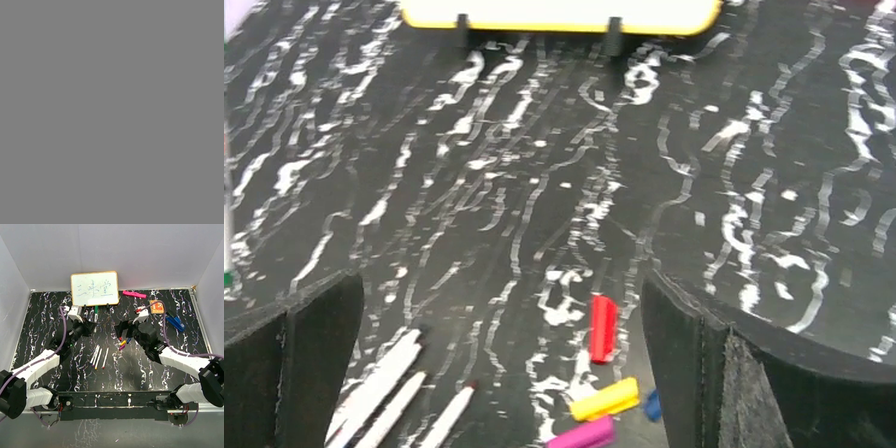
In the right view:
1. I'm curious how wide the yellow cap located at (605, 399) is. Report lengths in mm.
~17 millimeters
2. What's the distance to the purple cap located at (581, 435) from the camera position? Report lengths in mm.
~275 millimeters
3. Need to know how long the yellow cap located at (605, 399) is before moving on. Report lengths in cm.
~4.2 centimeters
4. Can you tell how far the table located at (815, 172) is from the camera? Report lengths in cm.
~31.4 centimeters
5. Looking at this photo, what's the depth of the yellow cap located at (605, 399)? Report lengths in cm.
~28.0 centimeters
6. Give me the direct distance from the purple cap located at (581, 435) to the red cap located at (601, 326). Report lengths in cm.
~6.5 centimeters
